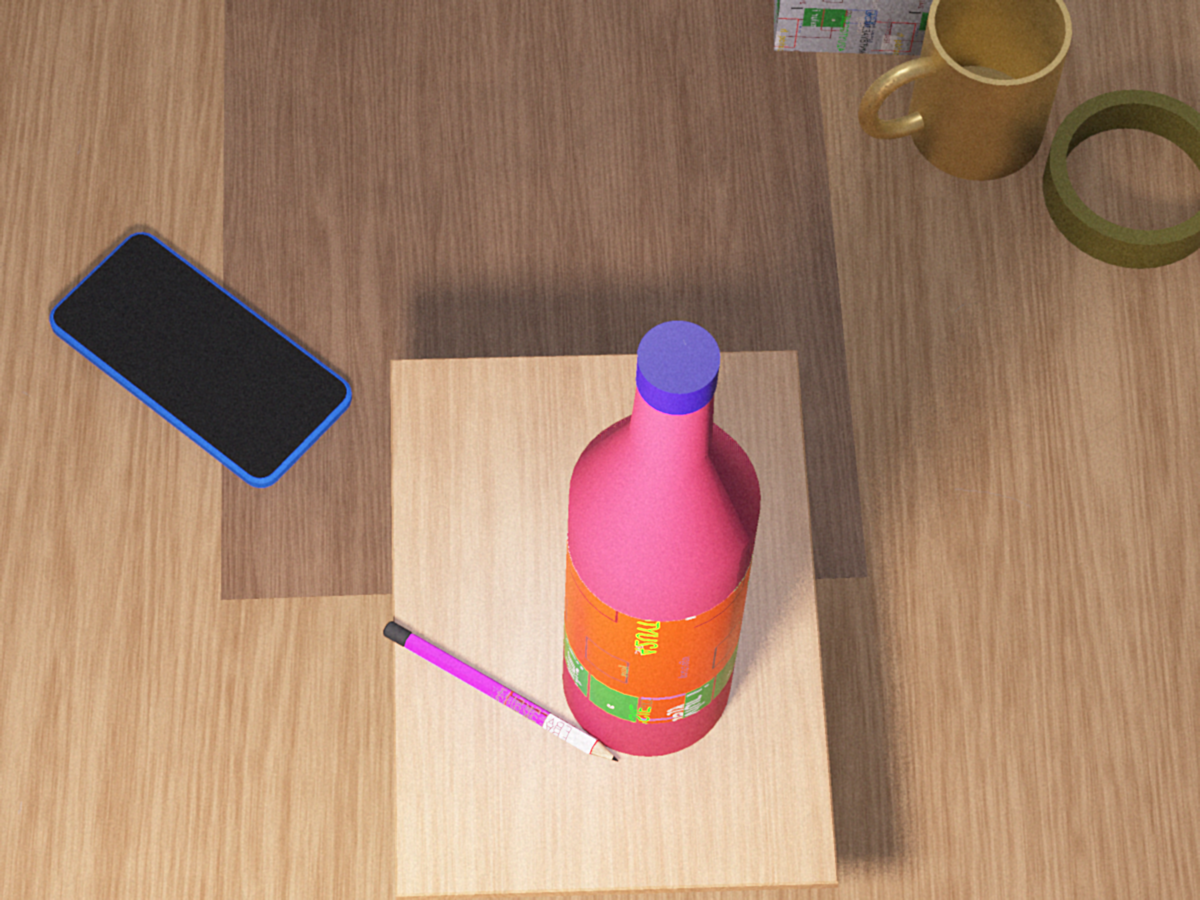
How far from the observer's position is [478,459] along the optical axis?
141.4cm

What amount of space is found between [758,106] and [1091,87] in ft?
0.577

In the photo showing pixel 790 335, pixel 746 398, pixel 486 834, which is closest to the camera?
pixel 486 834

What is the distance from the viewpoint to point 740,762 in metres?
1.350

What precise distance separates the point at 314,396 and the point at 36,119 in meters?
0.223

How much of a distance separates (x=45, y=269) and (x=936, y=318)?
449 mm

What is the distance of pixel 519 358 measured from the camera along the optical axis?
1.439 meters

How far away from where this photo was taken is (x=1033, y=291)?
1540 millimetres

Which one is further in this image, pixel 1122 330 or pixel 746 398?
pixel 1122 330

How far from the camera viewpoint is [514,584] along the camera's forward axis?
138.6 cm

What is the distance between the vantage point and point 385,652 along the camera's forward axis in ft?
4.730

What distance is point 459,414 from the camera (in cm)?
142.5

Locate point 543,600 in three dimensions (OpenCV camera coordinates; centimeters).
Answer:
(-2.6, 6.8, 138.3)

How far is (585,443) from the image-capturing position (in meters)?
1.419

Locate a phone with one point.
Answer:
[201,359]

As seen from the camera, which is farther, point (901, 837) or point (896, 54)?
point (896, 54)

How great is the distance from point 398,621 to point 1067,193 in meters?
0.420

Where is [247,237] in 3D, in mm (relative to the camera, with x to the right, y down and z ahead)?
(-179, -108, 1542)
